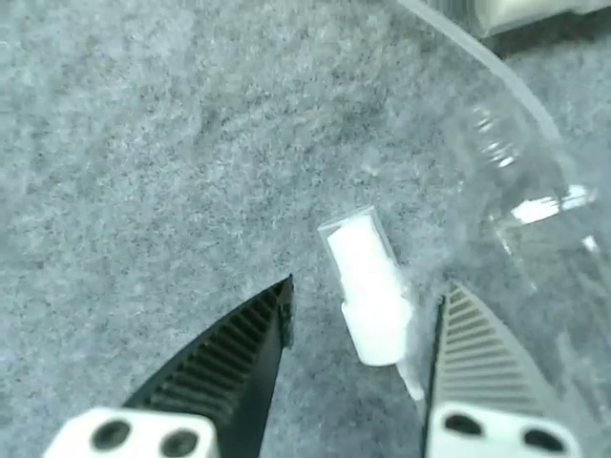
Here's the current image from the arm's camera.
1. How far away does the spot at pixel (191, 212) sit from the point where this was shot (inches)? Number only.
5.4
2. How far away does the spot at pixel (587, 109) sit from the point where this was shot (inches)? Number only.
4.7
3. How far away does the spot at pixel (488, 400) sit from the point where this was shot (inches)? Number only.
3.0
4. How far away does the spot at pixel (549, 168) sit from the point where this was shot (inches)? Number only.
4.8
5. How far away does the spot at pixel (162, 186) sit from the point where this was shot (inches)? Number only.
5.3
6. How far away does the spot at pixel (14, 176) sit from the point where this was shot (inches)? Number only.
5.5
